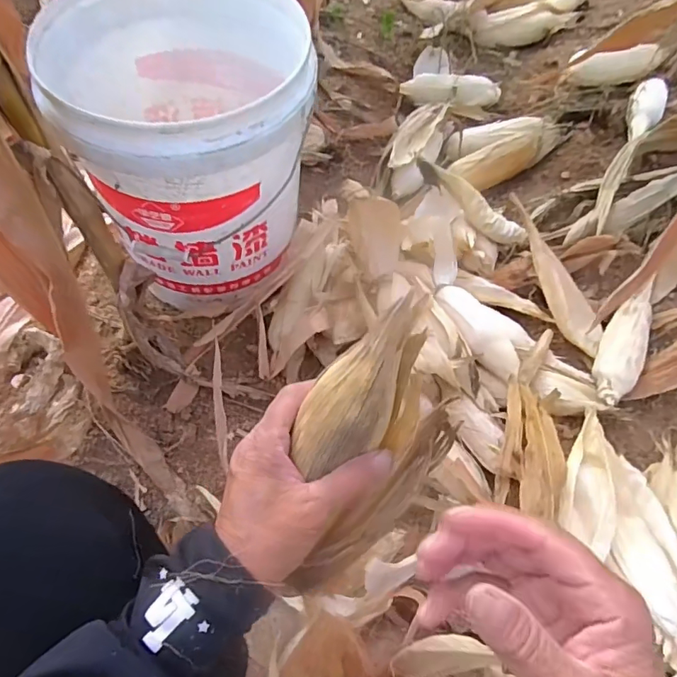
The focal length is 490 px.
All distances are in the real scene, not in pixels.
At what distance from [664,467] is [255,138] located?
1.973 feet

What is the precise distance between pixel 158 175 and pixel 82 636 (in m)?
0.440

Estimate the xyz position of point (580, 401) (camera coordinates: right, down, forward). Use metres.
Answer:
(0.317, 0.085, 0.664)

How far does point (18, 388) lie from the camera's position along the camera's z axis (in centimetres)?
74.0

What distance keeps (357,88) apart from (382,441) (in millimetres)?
1003

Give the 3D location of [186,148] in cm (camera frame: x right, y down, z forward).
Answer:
(-15.3, -18.8, 49.3)

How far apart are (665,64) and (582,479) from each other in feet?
3.088

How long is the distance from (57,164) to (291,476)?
404 millimetres

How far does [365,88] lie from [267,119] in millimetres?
687

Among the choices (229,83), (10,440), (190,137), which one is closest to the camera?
(190,137)

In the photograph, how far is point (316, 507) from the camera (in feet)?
0.882

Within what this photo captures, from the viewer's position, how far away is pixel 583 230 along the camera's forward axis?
777 millimetres

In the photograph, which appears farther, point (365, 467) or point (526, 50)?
point (526, 50)

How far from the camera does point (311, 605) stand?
56.8cm

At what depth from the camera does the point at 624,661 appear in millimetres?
196

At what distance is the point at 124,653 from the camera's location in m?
0.227

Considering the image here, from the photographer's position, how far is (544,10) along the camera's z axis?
122.5 centimetres

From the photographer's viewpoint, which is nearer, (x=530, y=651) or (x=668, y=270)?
(x=530, y=651)

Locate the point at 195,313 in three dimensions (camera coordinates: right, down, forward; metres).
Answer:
(-0.218, -0.036, 0.729)

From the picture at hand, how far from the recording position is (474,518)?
8.78 inches

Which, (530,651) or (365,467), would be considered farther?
(365,467)

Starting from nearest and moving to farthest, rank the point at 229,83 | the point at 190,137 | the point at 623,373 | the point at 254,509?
the point at 254,509
the point at 190,137
the point at 623,373
the point at 229,83

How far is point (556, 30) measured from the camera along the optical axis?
121.6 cm
